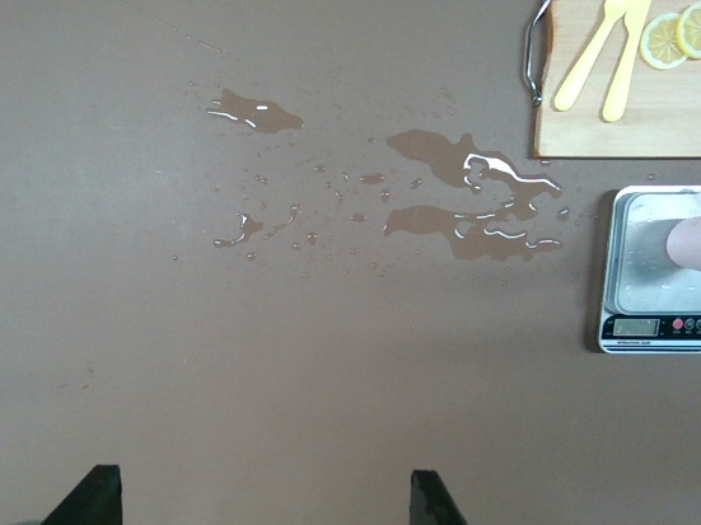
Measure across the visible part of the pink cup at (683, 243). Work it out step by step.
Physical span ≈ 5.3 cm
Edge pixels: (683, 220), (683, 266)
Span in pixels = 266 − 220 = 46 px
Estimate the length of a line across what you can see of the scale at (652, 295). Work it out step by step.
Physical span ≈ 20.2 cm
Edge pixels: (649, 187), (649, 352)
Span in pixels = 352 − 187 = 165 px
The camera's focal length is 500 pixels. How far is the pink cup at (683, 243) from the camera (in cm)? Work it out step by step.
Distance = focal length × physical span ÷ span in pixels = 500 × 5.3 ÷ 46 = 57.6 cm
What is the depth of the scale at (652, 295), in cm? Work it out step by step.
Distance = focal length × physical span ÷ span in pixels = 500 × 20.2 ÷ 165 = 61.2 cm
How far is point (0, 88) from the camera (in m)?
0.583
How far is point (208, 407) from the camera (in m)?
0.655
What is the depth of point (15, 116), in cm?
58.9
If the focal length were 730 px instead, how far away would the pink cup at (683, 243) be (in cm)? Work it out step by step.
Distance = focal length × physical span ÷ span in pixels = 730 × 5.3 ÷ 46 = 84.1 cm
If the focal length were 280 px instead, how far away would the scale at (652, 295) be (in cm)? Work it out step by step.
Distance = focal length × physical span ÷ span in pixels = 280 × 20.2 ÷ 165 = 34.3 cm
